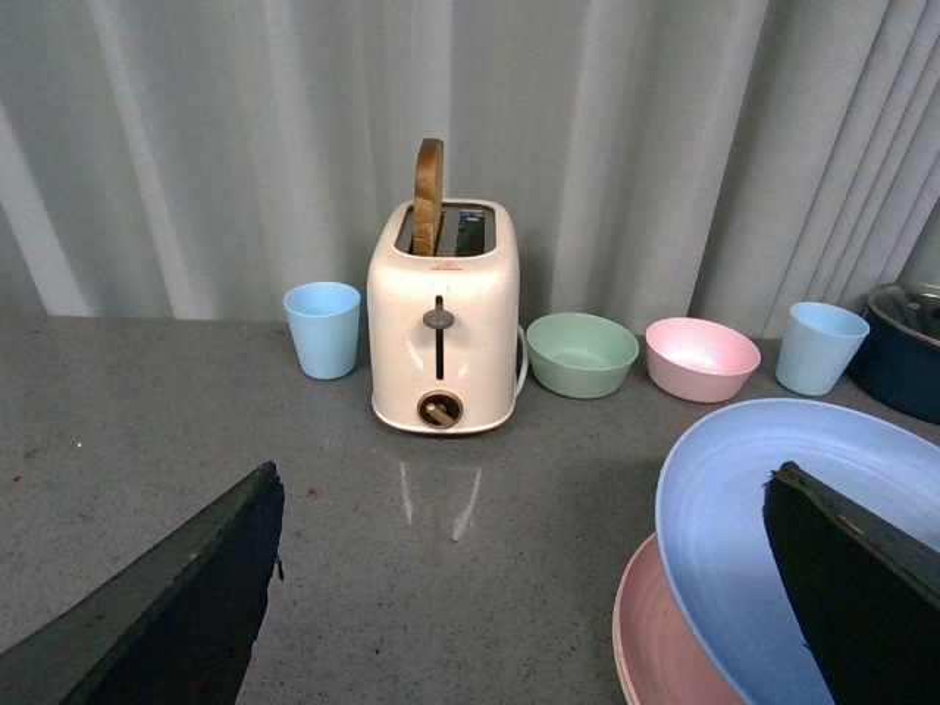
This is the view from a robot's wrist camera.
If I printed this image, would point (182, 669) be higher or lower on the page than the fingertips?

Lower

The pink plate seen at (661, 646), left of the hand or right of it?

Right

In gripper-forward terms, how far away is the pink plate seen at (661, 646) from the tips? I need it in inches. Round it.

6 in

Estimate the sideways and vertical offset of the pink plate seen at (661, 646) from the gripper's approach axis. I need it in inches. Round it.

4 in right, then 11 in down

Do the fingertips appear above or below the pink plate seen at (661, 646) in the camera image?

Above

